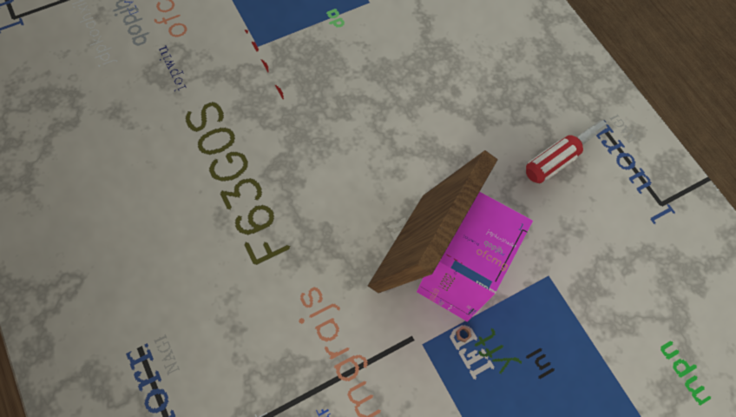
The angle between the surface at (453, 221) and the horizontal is 15 deg.
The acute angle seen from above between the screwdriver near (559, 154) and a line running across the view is 37 deg.
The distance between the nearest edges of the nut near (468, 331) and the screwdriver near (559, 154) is 128 millimetres.
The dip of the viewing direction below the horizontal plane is 68 deg.
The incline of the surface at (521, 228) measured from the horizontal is 0 deg.
